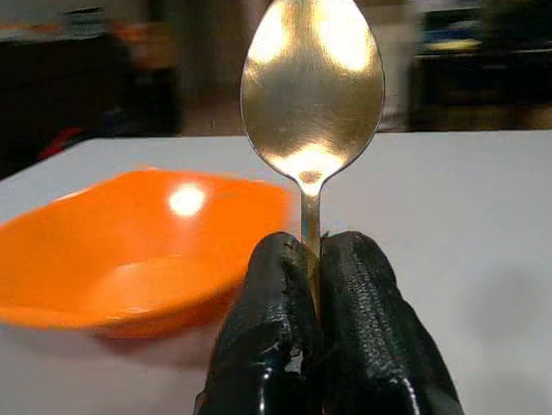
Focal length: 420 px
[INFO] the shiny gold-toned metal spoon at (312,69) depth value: 119 mm
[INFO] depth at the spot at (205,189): 310 mm
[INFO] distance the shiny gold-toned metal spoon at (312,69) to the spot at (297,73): 5 mm
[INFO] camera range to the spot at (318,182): 120 mm
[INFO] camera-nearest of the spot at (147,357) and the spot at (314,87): The spot at (314,87)
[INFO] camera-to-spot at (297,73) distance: 120 mm
